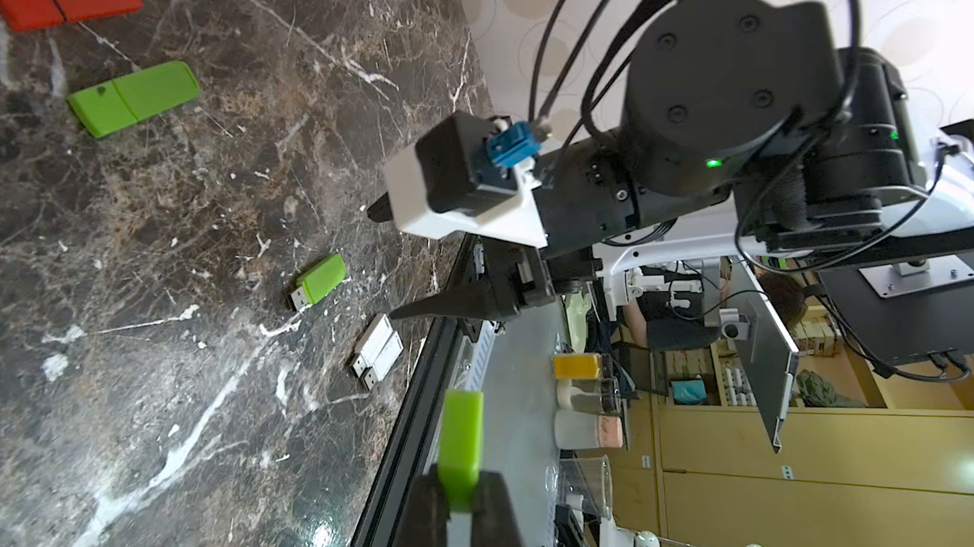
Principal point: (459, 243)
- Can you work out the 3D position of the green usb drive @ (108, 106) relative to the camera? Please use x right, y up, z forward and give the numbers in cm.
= -15.2, 5.8, 19.1
